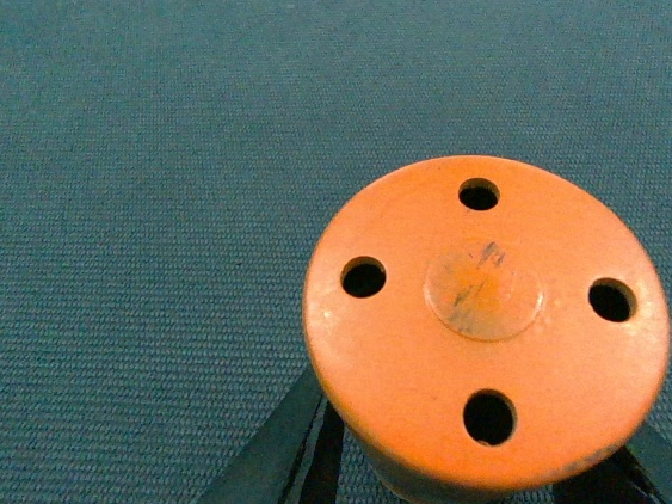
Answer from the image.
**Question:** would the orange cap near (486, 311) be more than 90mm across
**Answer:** nope

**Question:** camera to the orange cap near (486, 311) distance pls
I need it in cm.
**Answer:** about 6.3cm

